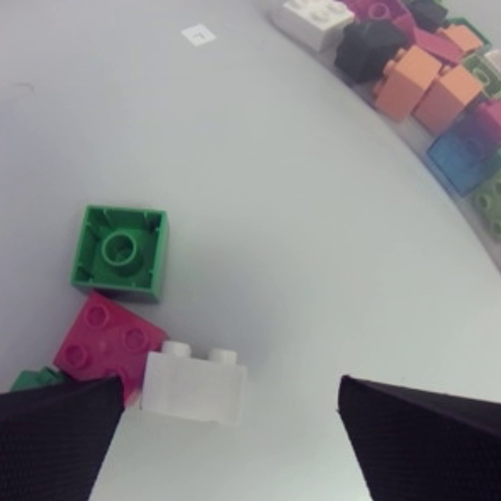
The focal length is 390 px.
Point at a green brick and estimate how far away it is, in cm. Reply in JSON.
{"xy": [121, 252], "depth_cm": 14.6}
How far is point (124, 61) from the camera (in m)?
0.185
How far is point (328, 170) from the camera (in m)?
0.176
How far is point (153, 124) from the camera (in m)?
0.175
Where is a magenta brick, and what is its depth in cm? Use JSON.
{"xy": [111, 340], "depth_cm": 13.0}
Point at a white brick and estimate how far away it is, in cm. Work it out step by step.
Location: (192, 382)
Opposite edges: (145, 375), (243, 391)
Size in the image = √((243 − 145)² + (391 − 375)²) = 99 px
Actual size ≈ 3.1 cm
Distance from the camera = focal length × actual size / size in the image = 390 × 3.1 / 99 = 12.2 cm
